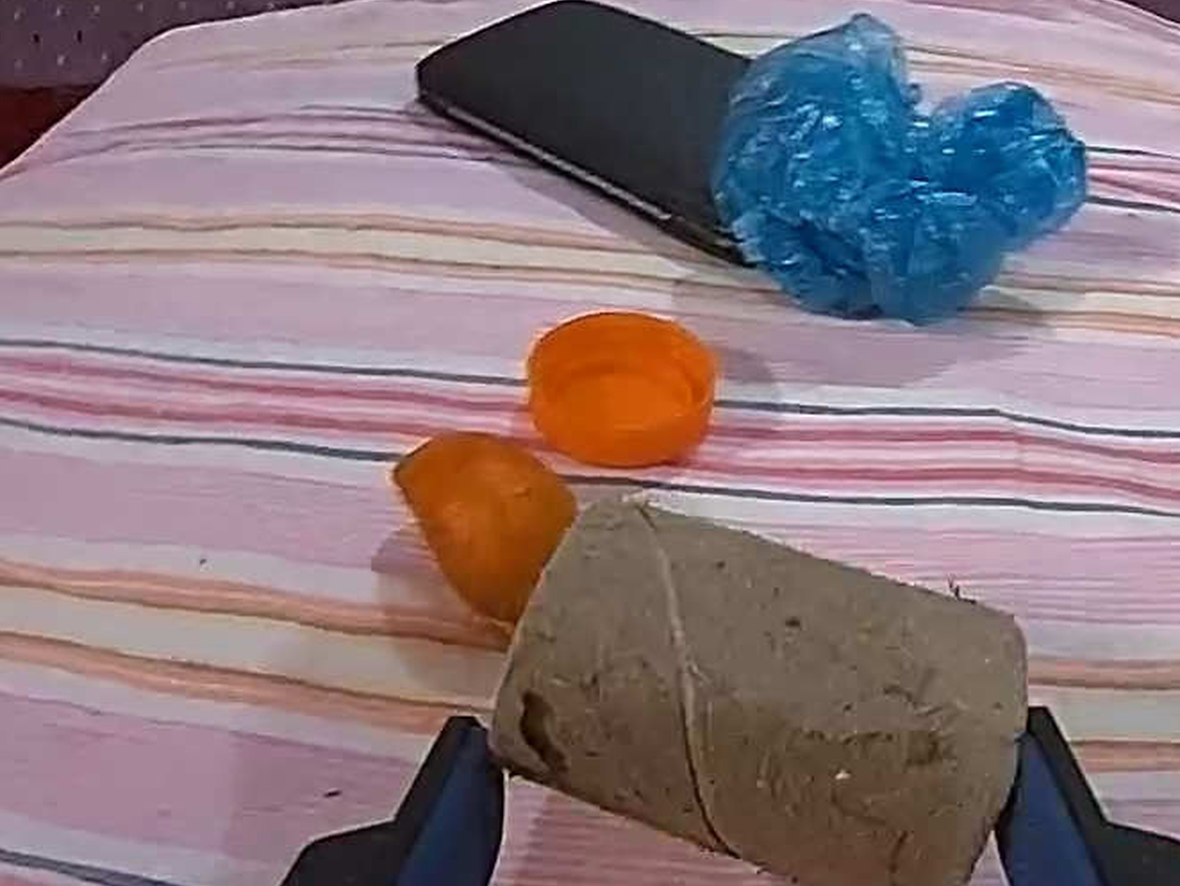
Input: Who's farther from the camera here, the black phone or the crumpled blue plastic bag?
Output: The black phone.
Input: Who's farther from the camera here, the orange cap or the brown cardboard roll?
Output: The orange cap.
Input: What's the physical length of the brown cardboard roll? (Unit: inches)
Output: 2.1 inches.
